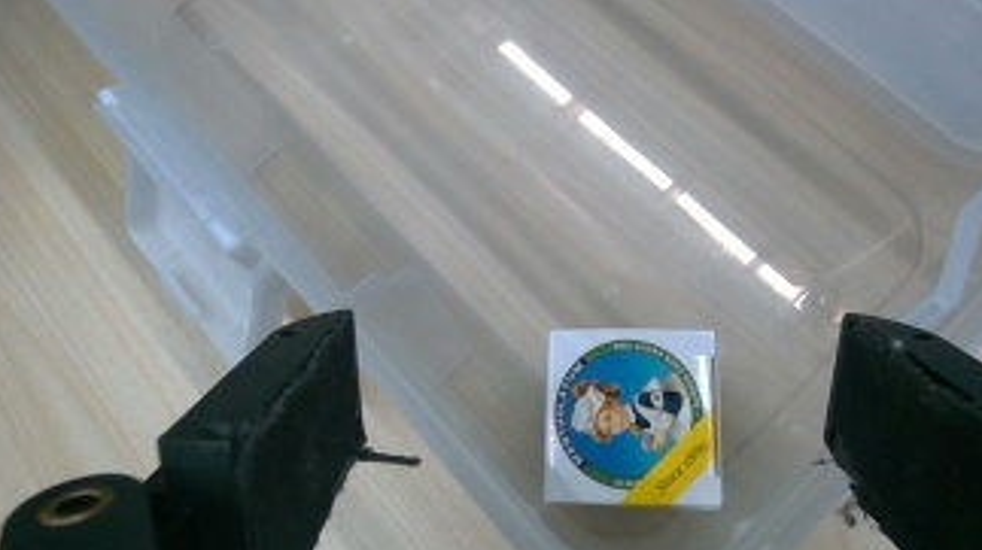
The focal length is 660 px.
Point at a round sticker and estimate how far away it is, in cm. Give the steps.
Position in the image: (630, 402)
Opposite edges: (570, 458), (671, 357)
Size in pixels = sqrt((671 - 570)^2 + (458 - 357)^2) = 143 px
True size: about 3.7 cm
Distance from the camera = focal length * true size / size in pixels = 660 * 3.7 / 143 = 17.1 cm
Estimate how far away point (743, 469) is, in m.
0.229
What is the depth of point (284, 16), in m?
0.294
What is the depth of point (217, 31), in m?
0.295
